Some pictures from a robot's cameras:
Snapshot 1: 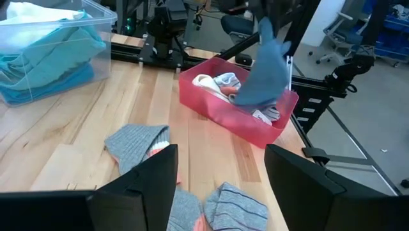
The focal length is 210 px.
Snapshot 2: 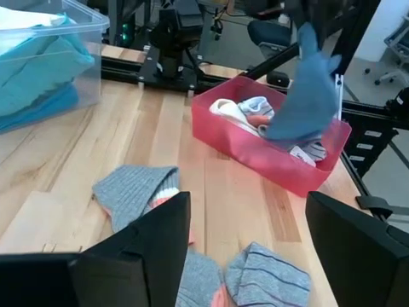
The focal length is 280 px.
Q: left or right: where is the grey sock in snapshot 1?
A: left
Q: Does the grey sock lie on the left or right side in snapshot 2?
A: left
